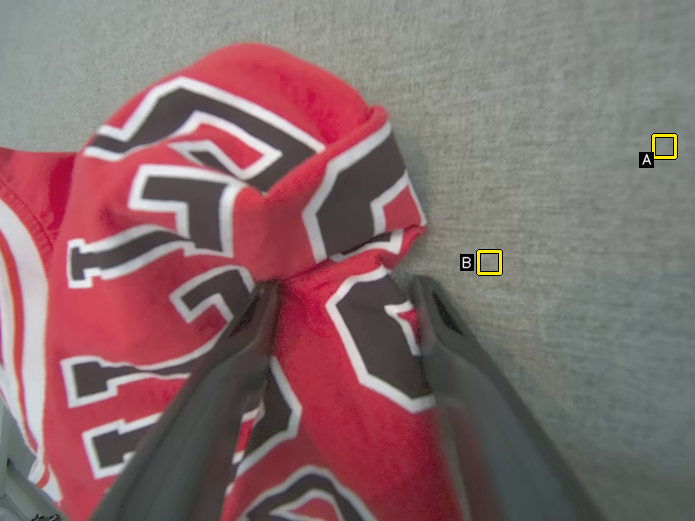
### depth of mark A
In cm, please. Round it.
7 cm

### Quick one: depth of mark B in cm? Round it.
9 cm

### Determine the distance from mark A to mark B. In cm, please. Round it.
4 cm

